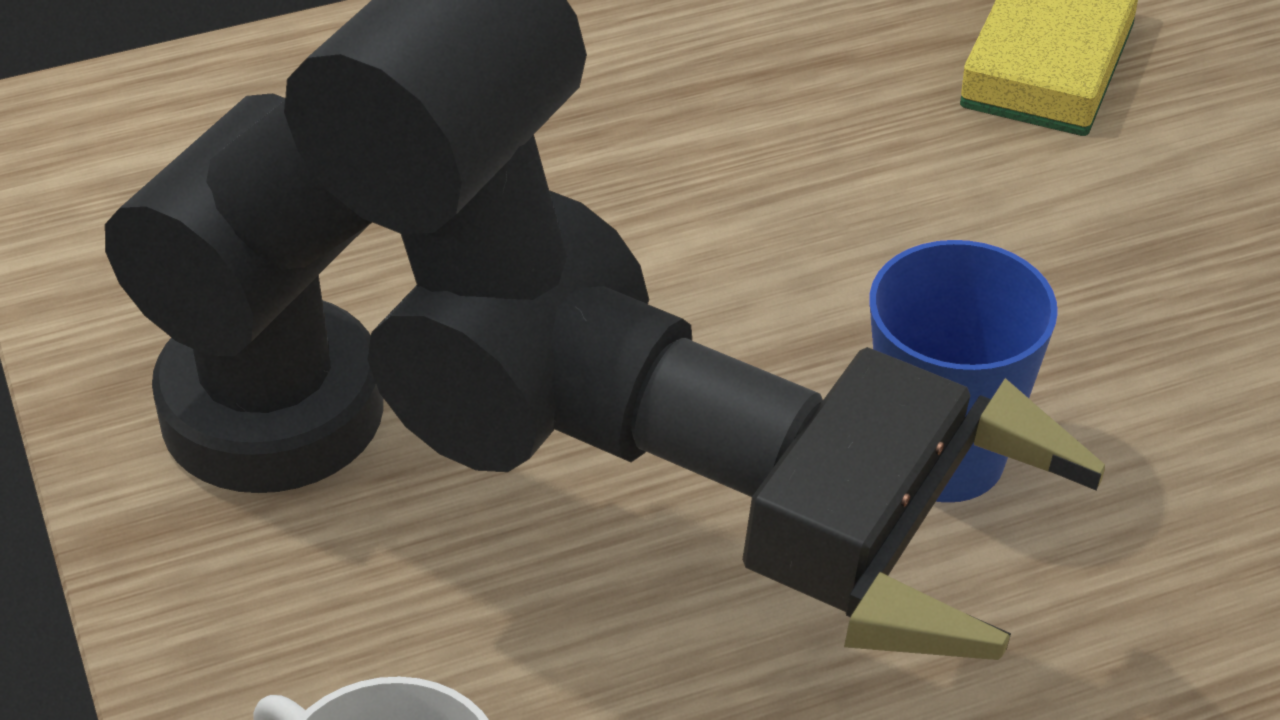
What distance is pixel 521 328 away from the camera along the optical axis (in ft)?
3.005

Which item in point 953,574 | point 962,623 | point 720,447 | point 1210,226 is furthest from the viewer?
point 1210,226

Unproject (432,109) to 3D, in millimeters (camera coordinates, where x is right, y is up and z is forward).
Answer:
(-76, 92, 846)

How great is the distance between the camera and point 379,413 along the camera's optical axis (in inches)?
43.75

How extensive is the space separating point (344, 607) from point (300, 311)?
13.6 centimetres

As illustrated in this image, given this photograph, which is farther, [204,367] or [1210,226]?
[1210,226]

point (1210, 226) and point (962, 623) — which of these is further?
point (1210, 226)

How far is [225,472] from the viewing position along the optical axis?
3.533 ft

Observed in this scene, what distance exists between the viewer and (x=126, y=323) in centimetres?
117.1

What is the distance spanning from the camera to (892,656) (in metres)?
1.019

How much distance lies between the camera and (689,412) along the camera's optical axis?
2.991 ft

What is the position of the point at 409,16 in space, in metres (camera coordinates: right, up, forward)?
(-0.087, 0.130, 0.866)

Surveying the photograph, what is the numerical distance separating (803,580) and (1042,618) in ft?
0.632

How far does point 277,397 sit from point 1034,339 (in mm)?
352

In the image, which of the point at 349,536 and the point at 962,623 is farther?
the point at 349,536

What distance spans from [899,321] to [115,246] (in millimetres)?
360

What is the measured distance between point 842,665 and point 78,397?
1.322 feet

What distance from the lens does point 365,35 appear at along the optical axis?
858 mm

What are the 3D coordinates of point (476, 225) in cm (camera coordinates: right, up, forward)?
(-6.4, 5.3, 90.1)

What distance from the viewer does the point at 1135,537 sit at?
106.7 centimetres

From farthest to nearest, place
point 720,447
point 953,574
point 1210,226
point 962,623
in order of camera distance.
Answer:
point 1210,226
point 953,574
point 720,447
point 962,623

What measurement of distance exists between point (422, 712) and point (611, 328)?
170 millimetres

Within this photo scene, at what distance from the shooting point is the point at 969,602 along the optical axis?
3.414 feet
